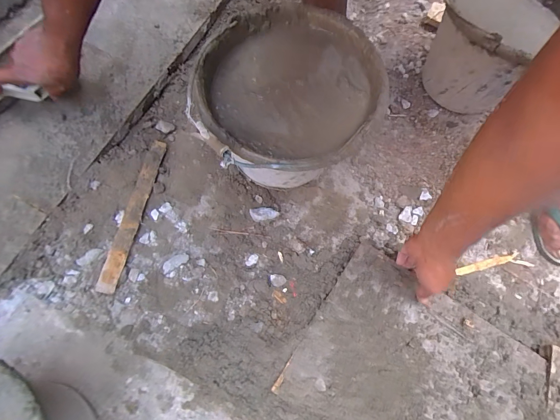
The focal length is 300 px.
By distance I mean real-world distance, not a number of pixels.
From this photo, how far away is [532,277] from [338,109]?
0.523 m

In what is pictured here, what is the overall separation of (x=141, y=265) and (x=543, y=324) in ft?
2.463

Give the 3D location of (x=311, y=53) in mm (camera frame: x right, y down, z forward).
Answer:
(55, -269, 511)

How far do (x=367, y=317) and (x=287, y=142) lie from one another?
32.5 cm

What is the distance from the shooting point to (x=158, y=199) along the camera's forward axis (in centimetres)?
57.1

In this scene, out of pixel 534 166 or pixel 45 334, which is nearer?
pixel 534 166

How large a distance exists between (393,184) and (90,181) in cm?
60.6

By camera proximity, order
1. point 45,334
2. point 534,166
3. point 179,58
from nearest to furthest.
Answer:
point 534,166, point 45,334, point 179,58

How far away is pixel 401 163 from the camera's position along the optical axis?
0.669 meters

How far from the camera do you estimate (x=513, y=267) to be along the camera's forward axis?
1.955 feet

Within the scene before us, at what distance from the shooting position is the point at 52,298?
485 mm

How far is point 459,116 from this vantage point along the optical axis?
2.342ft

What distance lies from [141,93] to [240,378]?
0.574 meters

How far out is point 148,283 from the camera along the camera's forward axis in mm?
517

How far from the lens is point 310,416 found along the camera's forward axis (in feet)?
1.482

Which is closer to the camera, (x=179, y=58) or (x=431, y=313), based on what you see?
(x=431, y=313)

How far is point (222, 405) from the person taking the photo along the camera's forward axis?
457 millimetres

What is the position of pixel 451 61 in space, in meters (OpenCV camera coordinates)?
(0.361, -0.313, 0.626)

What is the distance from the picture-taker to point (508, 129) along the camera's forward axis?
265 millimetres

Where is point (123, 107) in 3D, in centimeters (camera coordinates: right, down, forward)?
(-31.5, -20.6, 60.0)

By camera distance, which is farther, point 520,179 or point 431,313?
point 431,313

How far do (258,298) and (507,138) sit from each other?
1.393 ft

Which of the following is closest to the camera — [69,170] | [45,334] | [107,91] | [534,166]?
[534,166]
